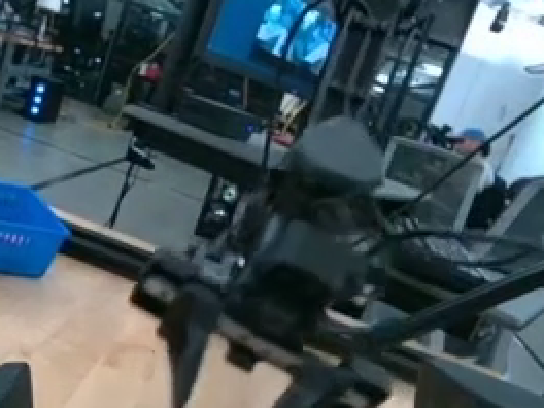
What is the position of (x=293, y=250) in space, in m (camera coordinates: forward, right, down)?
(0.420, 0.012, 0.029)

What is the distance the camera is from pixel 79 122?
487.7cm

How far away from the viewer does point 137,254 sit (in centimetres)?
79.9

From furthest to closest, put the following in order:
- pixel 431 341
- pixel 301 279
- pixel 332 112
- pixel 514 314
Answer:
pixel 514 314 > pixel 431 341 > pixel 332 112 > pixel 301 279

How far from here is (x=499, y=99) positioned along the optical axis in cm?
460.1

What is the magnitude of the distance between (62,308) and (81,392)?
0.504ft

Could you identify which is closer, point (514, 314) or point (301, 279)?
point (301, 279)

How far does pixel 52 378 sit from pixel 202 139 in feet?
2.64

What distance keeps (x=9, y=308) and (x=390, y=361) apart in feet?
1.40

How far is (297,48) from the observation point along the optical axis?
133.5 cm

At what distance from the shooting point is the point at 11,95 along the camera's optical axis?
4675 millimetres

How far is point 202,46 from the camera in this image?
118.6cm

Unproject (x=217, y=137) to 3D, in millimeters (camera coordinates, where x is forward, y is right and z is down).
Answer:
(1270, -106, -124)

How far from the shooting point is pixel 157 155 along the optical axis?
1408mm

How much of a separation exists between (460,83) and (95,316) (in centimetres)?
431.7

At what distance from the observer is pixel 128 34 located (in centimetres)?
472.7

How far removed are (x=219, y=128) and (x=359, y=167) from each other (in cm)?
84.5

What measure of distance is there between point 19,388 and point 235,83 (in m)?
1.24

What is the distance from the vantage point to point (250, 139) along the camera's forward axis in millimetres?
1285

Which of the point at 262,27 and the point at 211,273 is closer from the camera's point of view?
the point at 211,273

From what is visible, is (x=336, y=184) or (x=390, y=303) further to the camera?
(x=390, y=303)

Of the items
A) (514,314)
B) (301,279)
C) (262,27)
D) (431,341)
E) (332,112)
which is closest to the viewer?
(301,279)

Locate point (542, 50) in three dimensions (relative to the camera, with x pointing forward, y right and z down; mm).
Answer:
(4670, 1682, -956)
